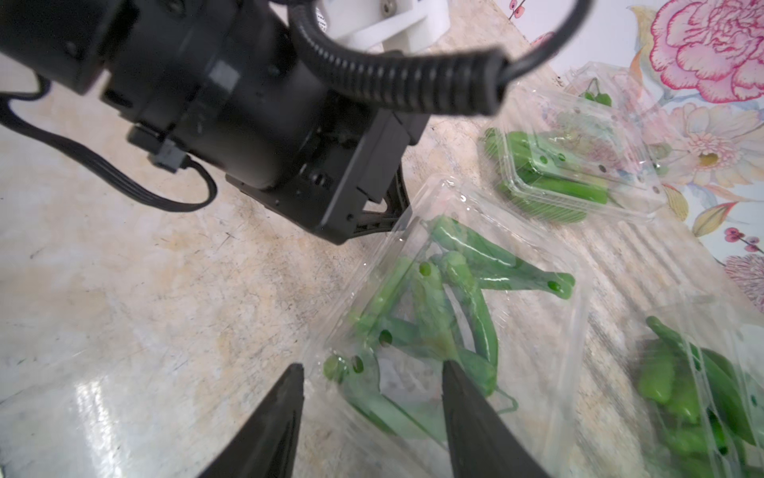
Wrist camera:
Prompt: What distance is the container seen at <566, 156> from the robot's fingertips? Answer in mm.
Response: Around 313 millimeters, I'd say.

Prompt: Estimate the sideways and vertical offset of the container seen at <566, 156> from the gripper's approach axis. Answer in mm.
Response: The gripper should go 208 millimeters right and 24 millimeters up.

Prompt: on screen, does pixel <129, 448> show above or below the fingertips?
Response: In the image, pixel <129, 448> is below the fingertips.

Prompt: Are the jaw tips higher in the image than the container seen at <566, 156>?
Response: No.

